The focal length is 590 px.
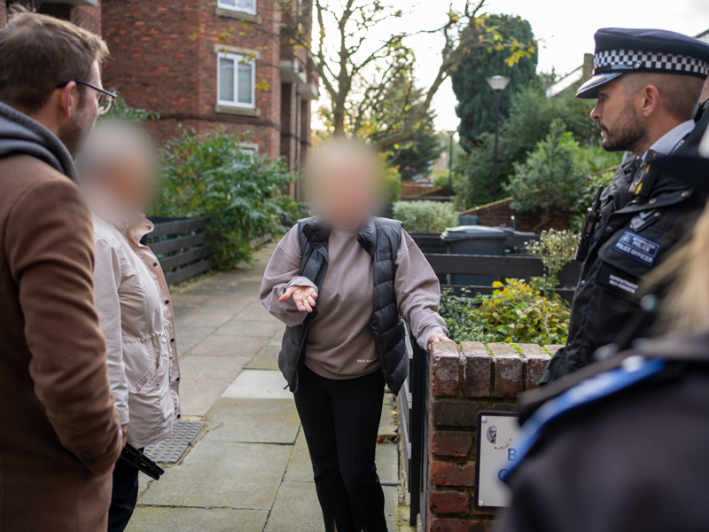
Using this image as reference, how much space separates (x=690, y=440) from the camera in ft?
1.72

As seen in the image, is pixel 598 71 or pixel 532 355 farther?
pixel 532 355

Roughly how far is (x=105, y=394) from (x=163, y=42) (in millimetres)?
20557

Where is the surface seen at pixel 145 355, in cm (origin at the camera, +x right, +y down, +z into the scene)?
(-78, 34, 220)

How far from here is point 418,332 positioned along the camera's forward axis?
8.36 ft

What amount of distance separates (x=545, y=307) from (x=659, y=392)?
3349 millimetres

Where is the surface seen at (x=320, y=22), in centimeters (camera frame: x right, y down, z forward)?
(-59, -420, 1016)

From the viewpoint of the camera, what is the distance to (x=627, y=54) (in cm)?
176

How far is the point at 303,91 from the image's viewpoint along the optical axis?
1053 inches

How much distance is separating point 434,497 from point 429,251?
17.0 feet

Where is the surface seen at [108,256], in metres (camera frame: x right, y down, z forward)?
(-0.84, -0.03, 2.02)

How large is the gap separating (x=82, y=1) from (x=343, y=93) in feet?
22.9

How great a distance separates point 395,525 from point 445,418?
1.10 m

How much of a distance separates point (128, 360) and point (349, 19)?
8.97 metres

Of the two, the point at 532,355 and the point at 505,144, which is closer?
the point at 532,355

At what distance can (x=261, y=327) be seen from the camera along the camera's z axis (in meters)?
7.61

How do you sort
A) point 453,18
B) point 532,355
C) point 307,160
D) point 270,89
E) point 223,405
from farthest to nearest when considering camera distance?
point 270,89, point 453,18, point 223,405, point 307,160, point 532,355

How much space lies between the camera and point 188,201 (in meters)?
11.7

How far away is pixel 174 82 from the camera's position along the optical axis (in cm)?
1970

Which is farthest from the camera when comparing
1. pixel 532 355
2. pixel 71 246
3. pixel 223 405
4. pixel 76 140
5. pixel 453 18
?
pixel 453 18

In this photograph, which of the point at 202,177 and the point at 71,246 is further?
the point at 202,177

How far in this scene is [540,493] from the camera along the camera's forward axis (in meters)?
0.57

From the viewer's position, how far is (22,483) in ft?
4.66
